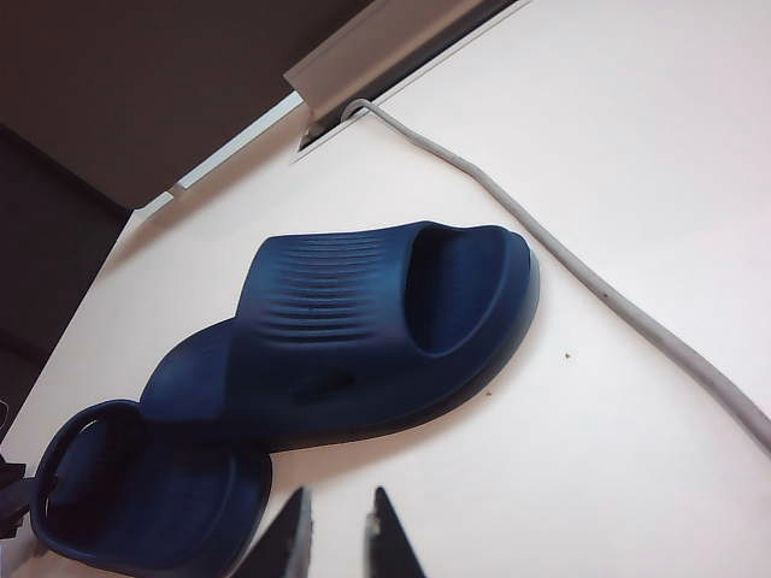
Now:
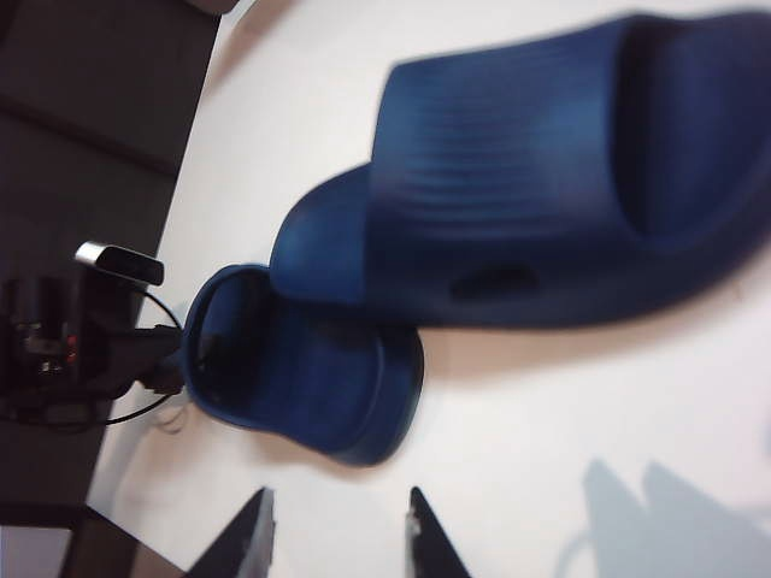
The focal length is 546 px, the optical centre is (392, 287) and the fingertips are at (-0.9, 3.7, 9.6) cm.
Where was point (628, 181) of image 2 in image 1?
[420, 319]
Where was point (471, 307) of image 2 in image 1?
[310, 411]
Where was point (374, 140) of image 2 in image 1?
[242, 292]
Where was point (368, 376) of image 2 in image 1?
[217, 494]
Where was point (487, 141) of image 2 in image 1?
[327, 285]
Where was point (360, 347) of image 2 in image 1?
[214, 471]
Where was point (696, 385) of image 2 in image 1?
[464, 461]
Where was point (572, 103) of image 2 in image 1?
[383, 265]
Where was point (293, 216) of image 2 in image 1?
[168, 357]
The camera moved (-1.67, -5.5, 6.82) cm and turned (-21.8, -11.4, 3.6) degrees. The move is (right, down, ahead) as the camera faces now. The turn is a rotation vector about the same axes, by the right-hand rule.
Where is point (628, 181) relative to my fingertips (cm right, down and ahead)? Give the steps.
Match in image 1: (420, 319)
Lens distortion: small
With the camera's turn undone = (420, 319) rotated by (21.8, 11.4, -3.6) degrees = (533, 96)
Parallax in x = 533 - 628 = -95 px
Pixels from centre = 533 - 392 = 141 px
Depth = (focal length × move right - pixels from centre × move ahead) / parallax = (546 × (-1.67) - 141 × 6.82) / (-95) = (-911.82 - 961.62) / (-95) = -1873.44 / (-95) = 19.7 cm
Right of the camera = (x - centre x) × depth / focal length = (628 - 392) × 19.7 / 546 = 8.5 cm
Down from the camera = (y - centre y) × depth / focal length = (181 - 287) × 19.7 / 546 = -3.8 cm
From the fingertips = (right, down, depth) - fingertips = (8.5, -3.8, 19.7) - (-0.9, 3.7, 9.6) = (9.4, -7.5, 10.1) cm
Is that point where the fingertips would close? no
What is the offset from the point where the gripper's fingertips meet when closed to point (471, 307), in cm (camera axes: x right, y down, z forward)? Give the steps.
Match in image 1: (310, 411)
Lens distortion: small
With the camera's turn undone = (310, 411) rotated by (21.8, 11.4, -3.6) degrees = (422, 201)
Parallax in y = 201 - 307 = -106 px
Pixels from centre = 201 - 287 = -86 px
Depth = (focal length × move down - pixels from centre × move ahead) / parallax = (546 × (-5.5) - (-86) × 6.82) / (-106) = (-3003 - (-586.52)) / (-106) = -2416.48 / (-106) = 22.8 cm
Right of the camera = (x - centre x) × depth / focal length = (471 - 392) × 22.8 / 546 = 3.3 cm
Down from the camera = (y - centre y) × depth / focal length = (307 - 287) × 22.8 / 546 = 0.8 cm
From the fingertips = (right, down, depth) - fingertips = (3.3, 0.8, 22.8) - (-0.9, 3.7, 9.6) = (4.2, -2.9, 13.2) cm
Is that point where the fingertips would close? no
